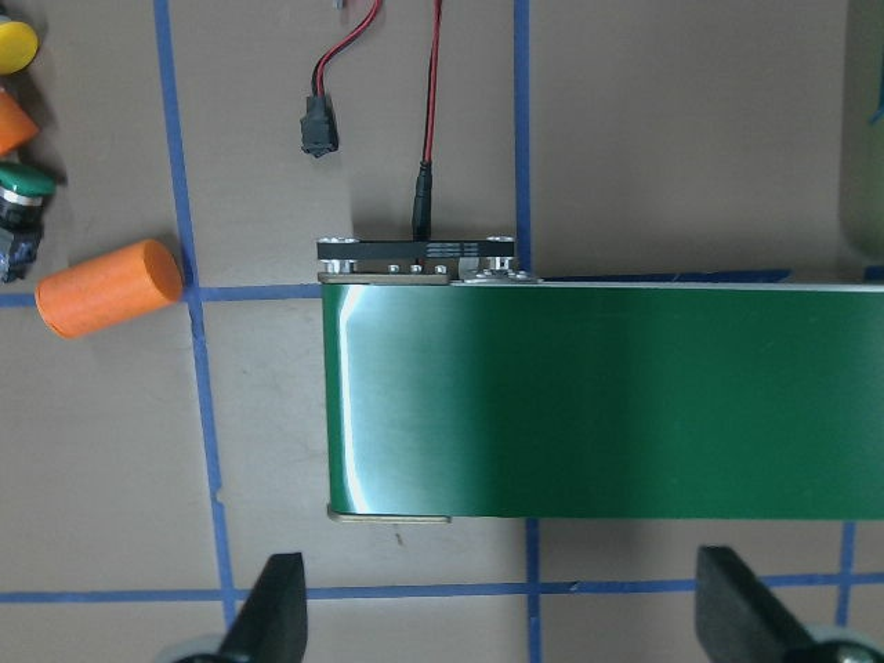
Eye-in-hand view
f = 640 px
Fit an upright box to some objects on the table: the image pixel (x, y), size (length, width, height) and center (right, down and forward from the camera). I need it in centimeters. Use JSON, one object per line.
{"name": "orange cylinder", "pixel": [134, 281], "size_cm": [9.0, 4.5, 4.2], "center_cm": [-22.6, -2.9, 44.4]}
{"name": "black cable connector", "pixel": [319, 133], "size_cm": [3.8, 2.2, 1.7], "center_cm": [-8.2, -13.7, 43.2]}

